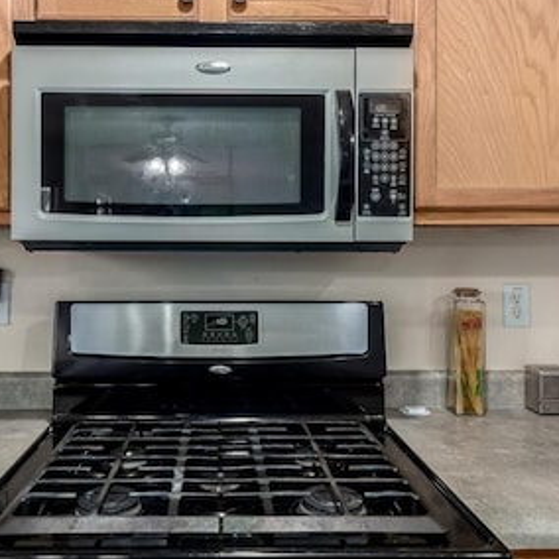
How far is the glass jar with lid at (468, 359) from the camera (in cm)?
163.1
